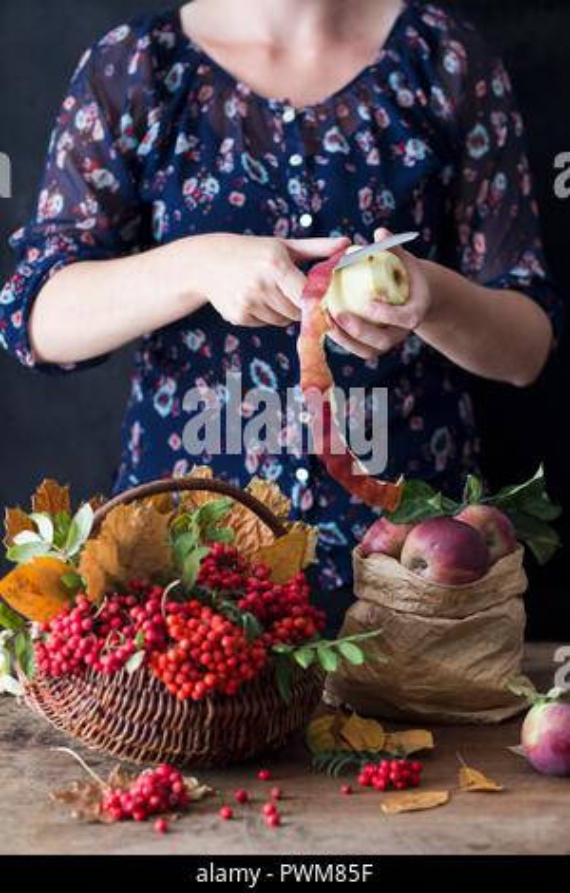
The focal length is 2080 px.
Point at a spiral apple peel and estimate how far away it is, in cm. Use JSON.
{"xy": [325, 384], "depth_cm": 180.2}
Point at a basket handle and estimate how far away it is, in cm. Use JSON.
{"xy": [192, 487], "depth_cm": 176.1}
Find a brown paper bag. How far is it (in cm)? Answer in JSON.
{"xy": [434, 645], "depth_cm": 183.4}
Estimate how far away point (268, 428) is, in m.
2.388
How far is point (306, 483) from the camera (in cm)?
239.4
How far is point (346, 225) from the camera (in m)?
2.373
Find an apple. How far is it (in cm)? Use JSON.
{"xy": [445, 551], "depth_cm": 181.4}
